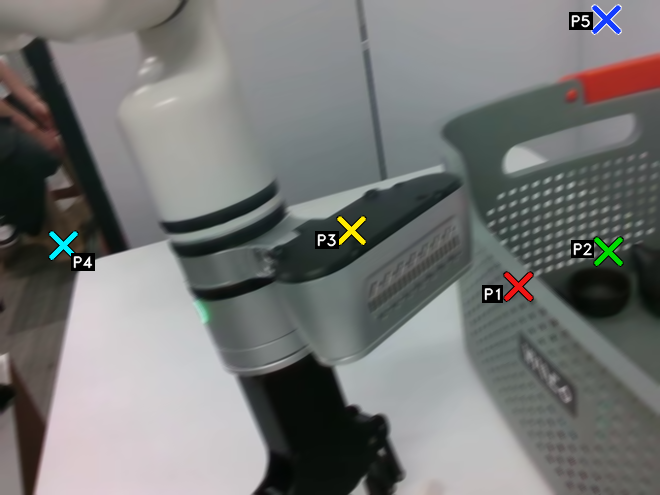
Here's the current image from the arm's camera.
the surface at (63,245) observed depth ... 227.6 centimetres
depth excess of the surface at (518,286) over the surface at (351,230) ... 6.4 centimetres
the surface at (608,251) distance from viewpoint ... 53.4 centimetres
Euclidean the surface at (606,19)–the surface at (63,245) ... 202.3 centimetres
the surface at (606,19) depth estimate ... 75.2 centimetres
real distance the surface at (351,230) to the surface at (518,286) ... 11.6 centimetres
